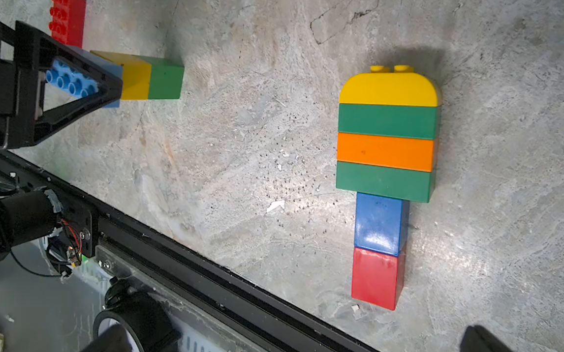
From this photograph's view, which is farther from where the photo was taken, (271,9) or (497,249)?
(271,9)

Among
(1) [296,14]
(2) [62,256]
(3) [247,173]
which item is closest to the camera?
(1) [296,14]

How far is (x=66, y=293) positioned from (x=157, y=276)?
0.231 metres

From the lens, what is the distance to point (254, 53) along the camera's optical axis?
0.957ft

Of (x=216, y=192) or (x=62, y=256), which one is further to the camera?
(x=62, y=256)

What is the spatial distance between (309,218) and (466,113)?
0.476ft

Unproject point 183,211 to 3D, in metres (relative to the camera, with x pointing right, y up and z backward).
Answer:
(-0.108, -0.036, -0.374)

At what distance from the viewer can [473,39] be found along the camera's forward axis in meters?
0.207

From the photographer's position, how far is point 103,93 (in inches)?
9.71

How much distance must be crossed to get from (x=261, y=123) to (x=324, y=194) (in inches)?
3.27

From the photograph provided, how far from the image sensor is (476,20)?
0.205 metres

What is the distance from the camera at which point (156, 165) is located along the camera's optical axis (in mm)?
383

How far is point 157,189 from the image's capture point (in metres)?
0.389

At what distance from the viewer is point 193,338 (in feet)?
1.305

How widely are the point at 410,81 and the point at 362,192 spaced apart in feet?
0.247

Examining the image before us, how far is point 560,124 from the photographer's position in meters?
0.194

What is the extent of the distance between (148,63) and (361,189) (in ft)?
0.726

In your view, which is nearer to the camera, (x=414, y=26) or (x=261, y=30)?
(x=414, y=26)

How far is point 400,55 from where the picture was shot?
0.760 ft

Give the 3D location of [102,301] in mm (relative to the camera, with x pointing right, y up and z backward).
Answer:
(-254, -165, -488)

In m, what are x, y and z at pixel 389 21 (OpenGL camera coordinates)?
(0.077, 0.103, -0.231)

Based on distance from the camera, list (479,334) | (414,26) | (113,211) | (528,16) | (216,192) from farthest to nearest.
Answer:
(113,211), (216,192), (414,26), (528,16), (479,334)

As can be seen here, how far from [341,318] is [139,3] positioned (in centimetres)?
35.8
